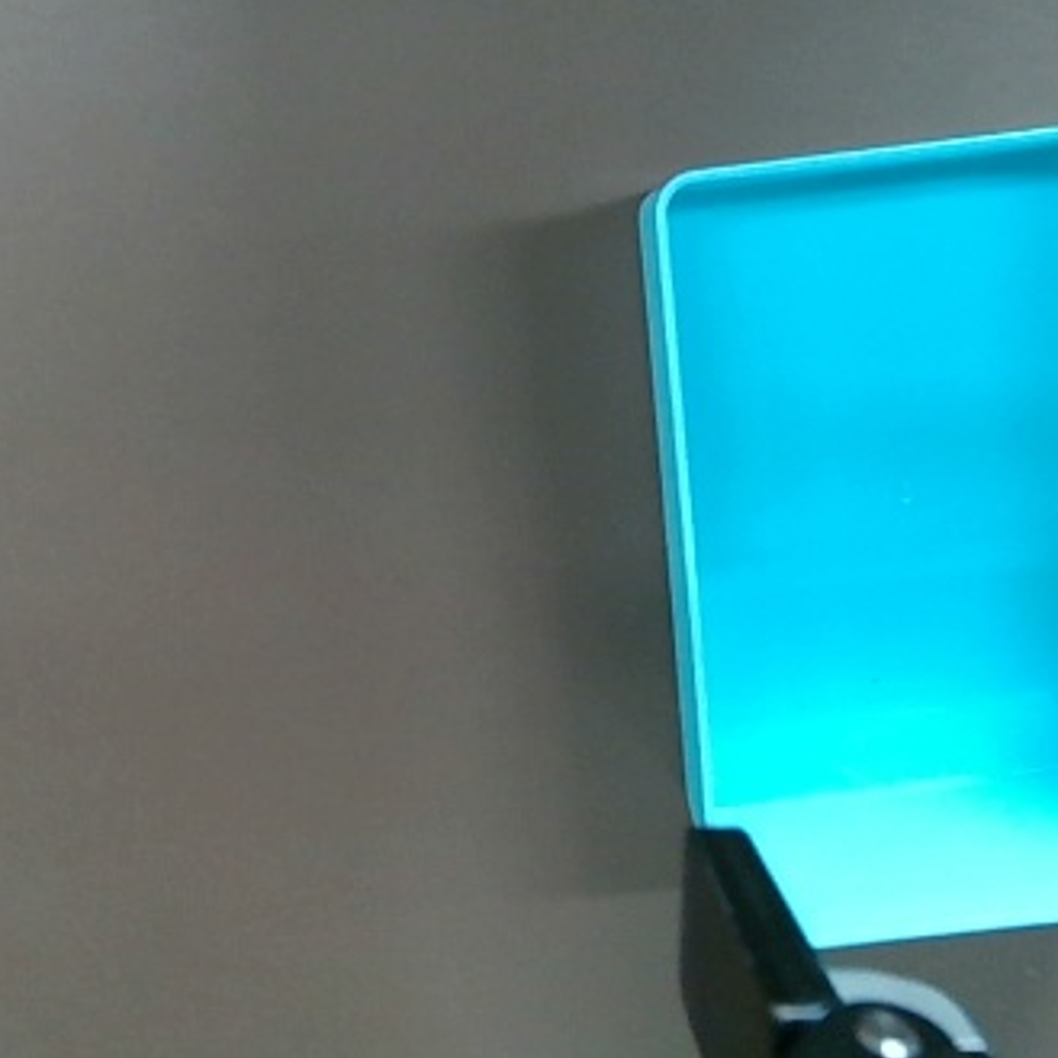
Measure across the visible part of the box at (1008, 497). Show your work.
Actual size ≈ 32.6 cm
Endpoints: (979, 140), (1043, 922)
Size in the image = √((1043 - 979)² + (922 - 140)²) = 785 px
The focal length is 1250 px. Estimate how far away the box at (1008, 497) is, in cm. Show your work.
Distance from the camera = focal length × actual size / size in the image = 1250 × 32.6 / 785 = 51.9 cm
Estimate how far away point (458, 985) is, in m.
0.620
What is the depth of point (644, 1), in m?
0.534
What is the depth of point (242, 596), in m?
0.586
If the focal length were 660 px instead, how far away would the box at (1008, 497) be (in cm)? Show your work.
Distance from the camera = focal length × actual size / size in the image = 660 × 32.6 / 785 = 27.4 cm
